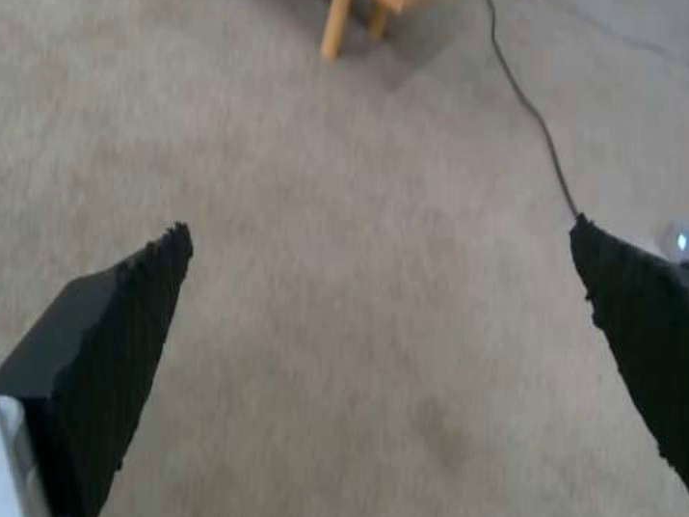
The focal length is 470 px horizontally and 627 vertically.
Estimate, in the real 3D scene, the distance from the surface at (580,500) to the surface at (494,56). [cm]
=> 86.4cm
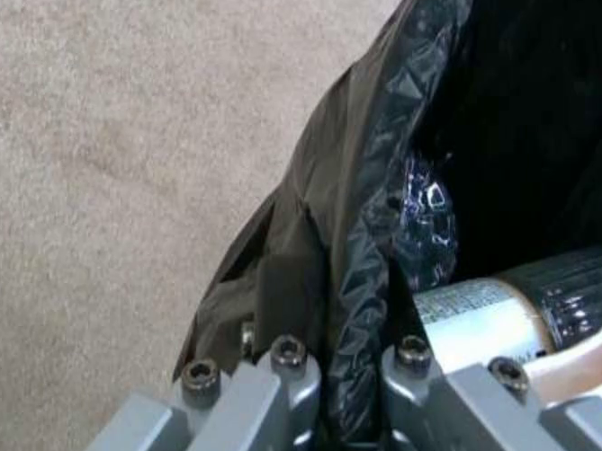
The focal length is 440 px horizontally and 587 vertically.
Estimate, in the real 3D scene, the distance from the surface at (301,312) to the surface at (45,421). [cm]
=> 35.3cm
